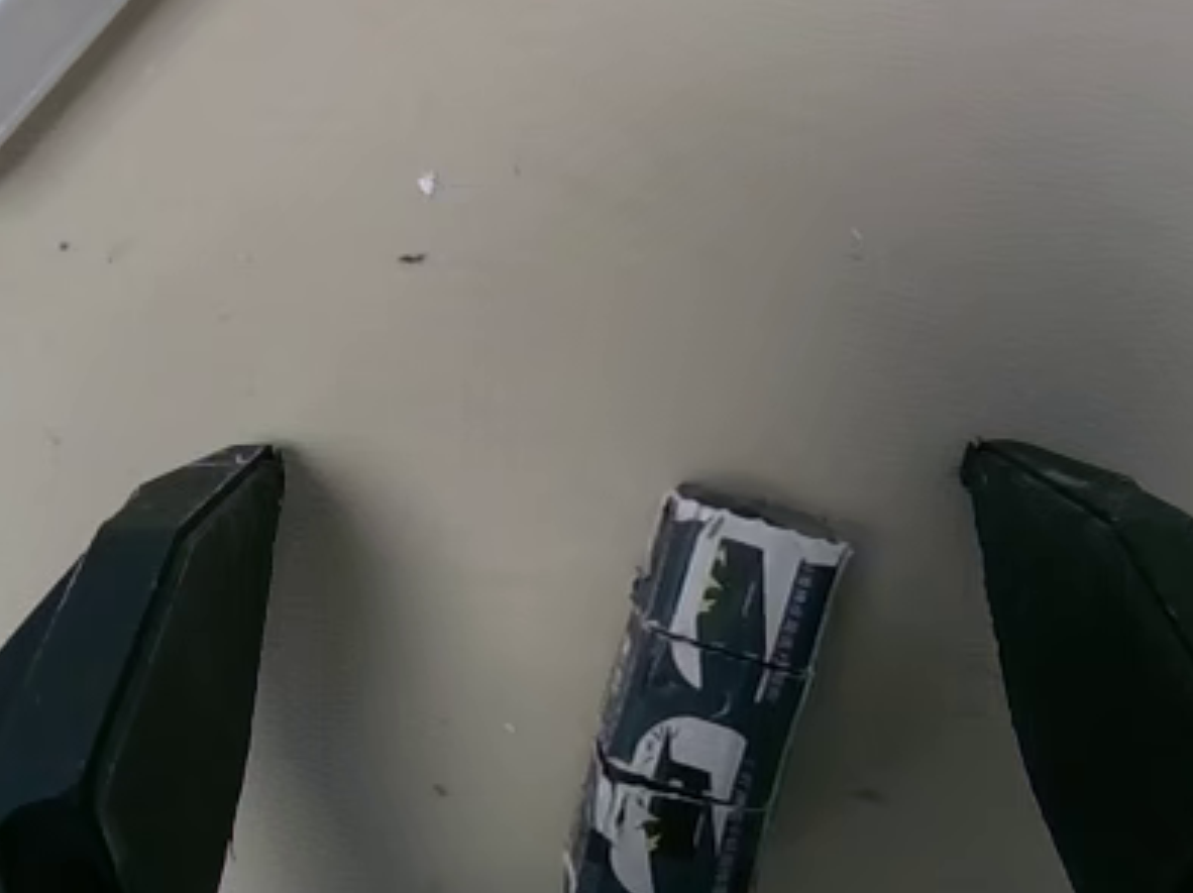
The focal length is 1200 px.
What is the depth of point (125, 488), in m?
0.121
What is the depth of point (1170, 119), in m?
0.118
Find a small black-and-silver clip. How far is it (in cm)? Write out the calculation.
Position in the image: (707, 721)
Edge pixels: (604, 701), (781, 753)
Size in the image = √((781 - 604)² + (753 - 701)²) = 184 px
Actual size ≈ 1.7 cm
Distance from the camera = focal length × actual size / size in the image = 1200 × 1.7 / 184 = 11.1 cm
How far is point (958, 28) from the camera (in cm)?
11.8
